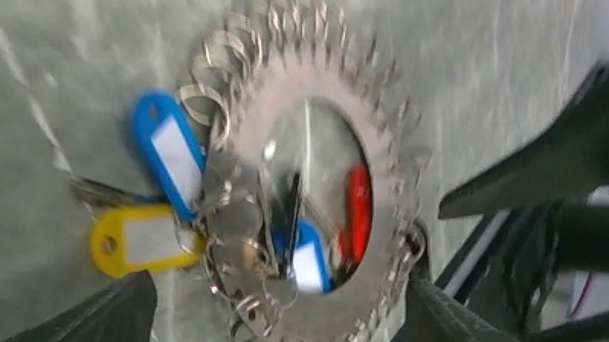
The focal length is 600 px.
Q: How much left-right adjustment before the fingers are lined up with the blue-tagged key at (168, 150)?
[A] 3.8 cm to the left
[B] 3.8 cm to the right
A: A
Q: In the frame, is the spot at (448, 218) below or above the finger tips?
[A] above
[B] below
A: A
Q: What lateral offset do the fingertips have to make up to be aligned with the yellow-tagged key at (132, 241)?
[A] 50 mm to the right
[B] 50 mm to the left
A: B
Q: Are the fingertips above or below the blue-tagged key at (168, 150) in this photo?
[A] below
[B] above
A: A
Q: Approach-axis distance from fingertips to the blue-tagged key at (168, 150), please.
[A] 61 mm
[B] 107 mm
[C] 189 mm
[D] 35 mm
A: A
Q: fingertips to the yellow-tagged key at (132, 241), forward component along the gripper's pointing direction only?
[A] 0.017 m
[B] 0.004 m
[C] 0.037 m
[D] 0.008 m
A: C
